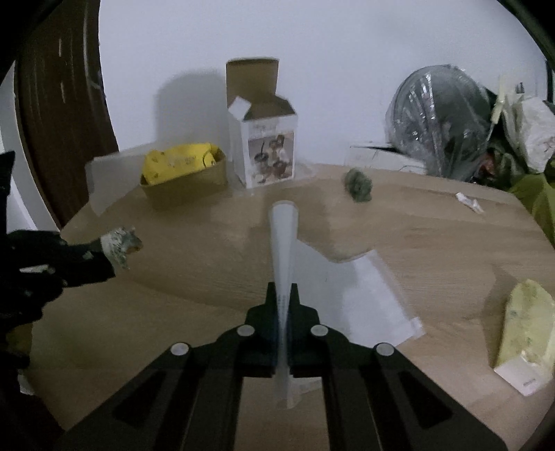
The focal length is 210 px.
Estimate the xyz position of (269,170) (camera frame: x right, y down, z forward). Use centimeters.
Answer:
(-1.9, -10.5, 34.9)

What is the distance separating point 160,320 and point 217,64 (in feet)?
1.99

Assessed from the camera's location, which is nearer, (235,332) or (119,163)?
(235,332)

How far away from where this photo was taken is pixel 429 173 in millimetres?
540

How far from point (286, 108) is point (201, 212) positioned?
0.699ft

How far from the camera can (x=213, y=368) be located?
5.8 centimetres

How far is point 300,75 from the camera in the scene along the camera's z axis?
1.573 feet

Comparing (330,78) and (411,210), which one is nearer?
(411,210)

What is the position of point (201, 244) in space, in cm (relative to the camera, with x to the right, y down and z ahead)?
(-10.5, 1.6, 26.8)

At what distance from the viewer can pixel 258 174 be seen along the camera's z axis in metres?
0.35

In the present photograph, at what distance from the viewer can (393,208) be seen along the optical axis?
303mm

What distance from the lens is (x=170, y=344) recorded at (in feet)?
0.54

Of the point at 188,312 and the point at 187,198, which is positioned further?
the point at 187,198

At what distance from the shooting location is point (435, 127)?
441 millimetres

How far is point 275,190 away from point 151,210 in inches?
9.13

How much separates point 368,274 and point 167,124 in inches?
25.91

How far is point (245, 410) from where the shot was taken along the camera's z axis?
12.1 cm
